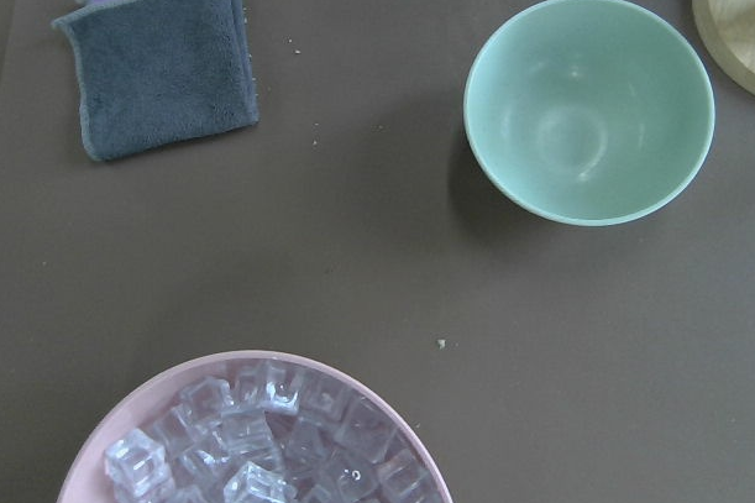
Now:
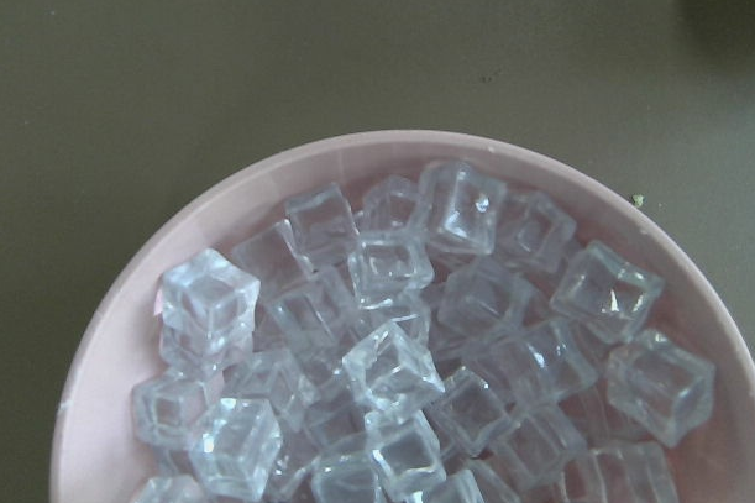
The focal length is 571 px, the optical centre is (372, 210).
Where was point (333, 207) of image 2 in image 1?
[207, 390]
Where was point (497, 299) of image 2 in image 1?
[321, 439]
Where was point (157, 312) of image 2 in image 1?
[107, 472]
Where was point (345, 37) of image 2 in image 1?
[235, 255]
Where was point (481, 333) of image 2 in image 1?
[313, 459]
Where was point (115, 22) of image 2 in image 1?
[85, 264]
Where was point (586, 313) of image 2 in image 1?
[361, 448]
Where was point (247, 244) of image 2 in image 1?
[158, 422]
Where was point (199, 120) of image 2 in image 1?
[144, 323]
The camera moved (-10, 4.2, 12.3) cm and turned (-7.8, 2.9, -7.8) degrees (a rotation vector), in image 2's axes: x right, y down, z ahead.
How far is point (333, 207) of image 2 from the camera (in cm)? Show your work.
Match in image 1: (207, 390)
Lens distortion: small
Corrected for the turn = (207, 390) rotated by (7.8, -2.9, 7.8) degrees = (163, 285)
Shift in x = 163 - 333 = -170 px
Pixels from centre = 163 - 372 = -209 px
Depth = (focal length * move right - pixels from centre * move ahead) / shift = (571 * (-10) - (-209) * 12.3) / (-170) = (-5710 - (-2570.7)) / (-170) = -3139.3 / (-170) = 18.5 cm
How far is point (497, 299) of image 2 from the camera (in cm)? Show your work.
Match in image 1: (321, 439)
Lens distortion: small
Corrected for the turn = (321, 439) rotated by (7.8, -2.9, 7.8) degrees = (270, 344)
Shift in x = 270 - 497 = -227 px
Pixels from centre = 270 - 372 = -102 px
Depth = (focal length * move right - pixels from centre * move ahead) / shift = (571 * (-10) - (-102) * 12.3) / (-227) = (-5710 - (-1254.6)) / (-227) = -4455.4 / (-227) = 19.6 cm
